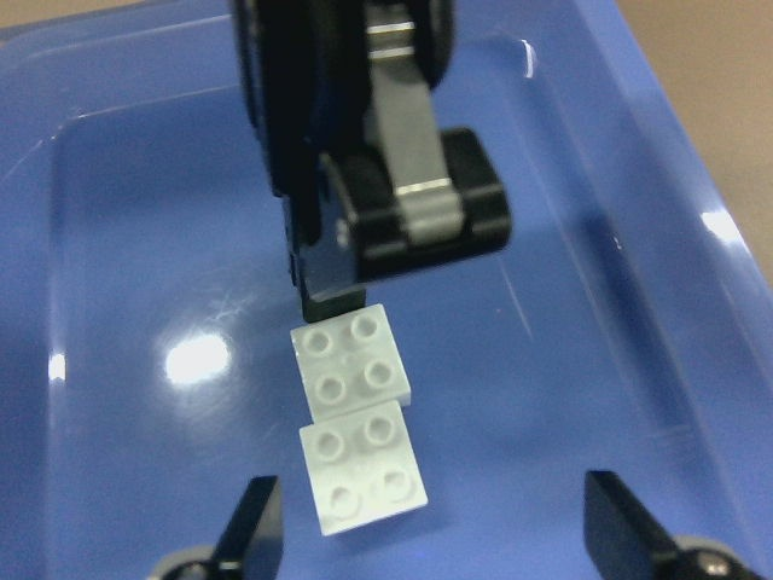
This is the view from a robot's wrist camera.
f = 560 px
the white block seen at column 360, row 462 side relative to gripper (left/right) ... left
